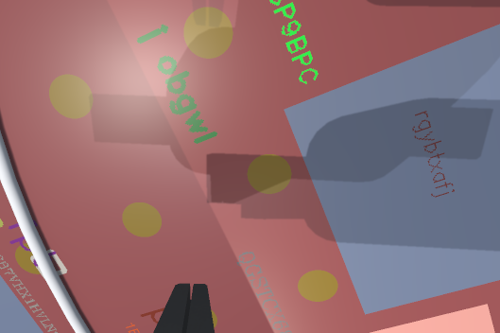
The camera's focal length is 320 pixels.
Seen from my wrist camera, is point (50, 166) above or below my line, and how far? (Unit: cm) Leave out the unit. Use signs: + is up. +1.9
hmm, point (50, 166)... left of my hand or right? left
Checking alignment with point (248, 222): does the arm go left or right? right
